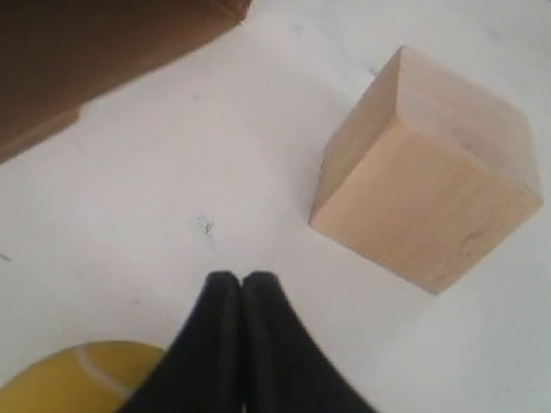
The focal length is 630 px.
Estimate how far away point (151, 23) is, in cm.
28.6
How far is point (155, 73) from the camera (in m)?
0.271
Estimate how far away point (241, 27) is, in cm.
33.0
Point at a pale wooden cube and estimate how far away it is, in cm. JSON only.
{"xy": [429, 179], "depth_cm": 21.7}
